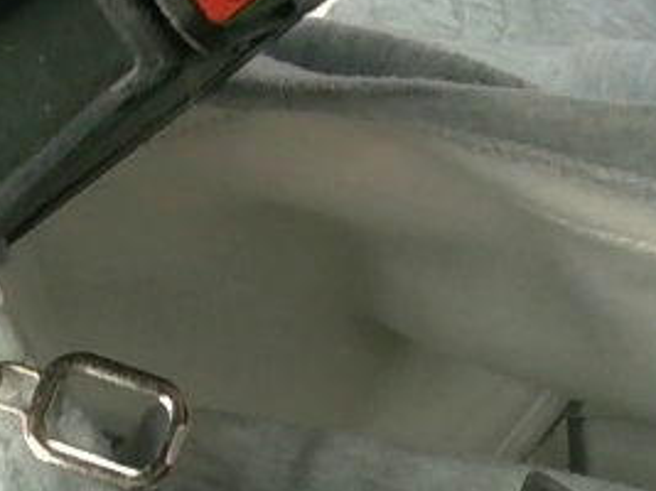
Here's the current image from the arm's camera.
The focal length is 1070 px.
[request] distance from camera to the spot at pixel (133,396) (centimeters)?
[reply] The spot at pixel (133,396) sits about 15.9 centimeters away.
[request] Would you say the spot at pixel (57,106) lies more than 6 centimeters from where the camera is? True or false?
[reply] true
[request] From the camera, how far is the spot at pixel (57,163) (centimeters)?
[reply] The camera is 12.9 centimeters from the spot at pixel (57,163).
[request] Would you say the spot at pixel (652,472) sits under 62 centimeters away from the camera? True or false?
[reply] true
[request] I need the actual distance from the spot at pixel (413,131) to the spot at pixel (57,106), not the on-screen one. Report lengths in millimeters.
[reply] approx 77 millimeters
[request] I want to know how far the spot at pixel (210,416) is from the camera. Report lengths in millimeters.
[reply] Roughly 196 millimeters from the viewpoint.
